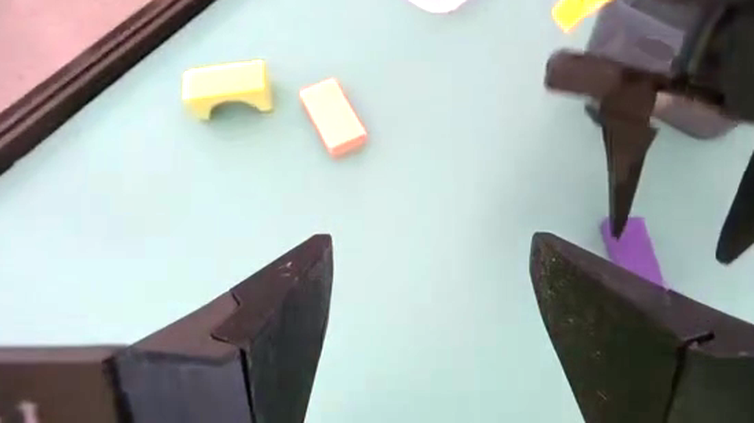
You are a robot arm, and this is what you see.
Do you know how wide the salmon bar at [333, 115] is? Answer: 1.2in
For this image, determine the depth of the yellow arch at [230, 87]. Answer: 13.1in
